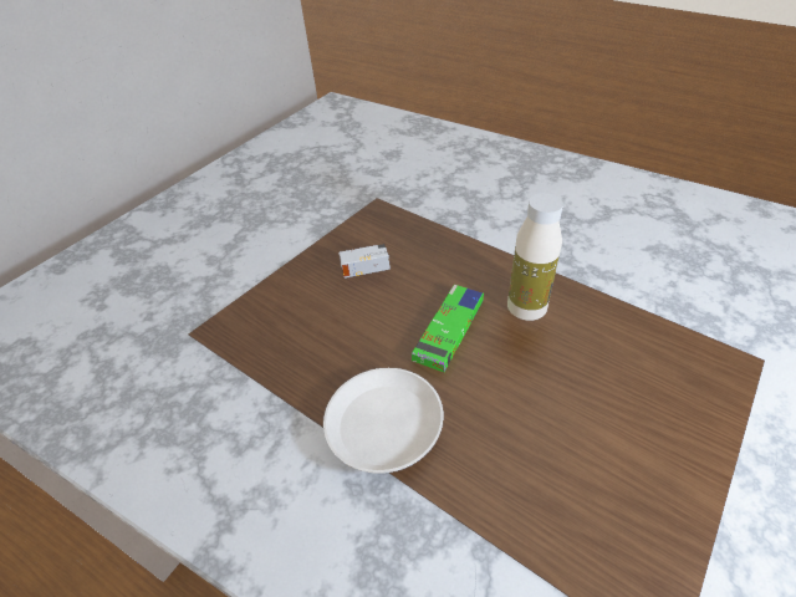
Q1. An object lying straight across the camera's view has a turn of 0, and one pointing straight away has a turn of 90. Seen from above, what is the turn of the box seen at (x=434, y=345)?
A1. 63°.

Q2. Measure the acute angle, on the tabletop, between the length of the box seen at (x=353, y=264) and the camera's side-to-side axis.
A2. 13°.

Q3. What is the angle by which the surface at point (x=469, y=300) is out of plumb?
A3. 89°.

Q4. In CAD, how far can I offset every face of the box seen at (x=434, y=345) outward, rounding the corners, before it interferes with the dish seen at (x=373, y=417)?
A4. 0.9 inches.

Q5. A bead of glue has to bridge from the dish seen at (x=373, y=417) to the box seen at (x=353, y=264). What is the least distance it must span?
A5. 5.8 inches.

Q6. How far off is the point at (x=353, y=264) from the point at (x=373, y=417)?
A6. 7.4 inches.

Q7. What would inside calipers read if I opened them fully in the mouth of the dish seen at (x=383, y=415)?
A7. 3.8 inches.

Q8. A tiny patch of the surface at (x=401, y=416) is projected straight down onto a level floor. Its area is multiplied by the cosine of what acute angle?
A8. 0°.

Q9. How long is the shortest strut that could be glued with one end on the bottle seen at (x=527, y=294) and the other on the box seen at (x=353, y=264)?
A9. 5.5 inches.

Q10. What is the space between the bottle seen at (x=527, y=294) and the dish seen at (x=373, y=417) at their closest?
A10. 5.1 inches.

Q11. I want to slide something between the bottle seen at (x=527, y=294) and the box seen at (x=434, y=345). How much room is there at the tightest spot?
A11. 1.0 inches.

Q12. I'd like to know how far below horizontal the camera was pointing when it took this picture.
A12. 45°.

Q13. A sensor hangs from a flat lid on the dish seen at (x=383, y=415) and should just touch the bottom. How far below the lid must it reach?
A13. 0.5 inches.

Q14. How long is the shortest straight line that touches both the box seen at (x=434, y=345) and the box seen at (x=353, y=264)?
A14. 3.2 inches.

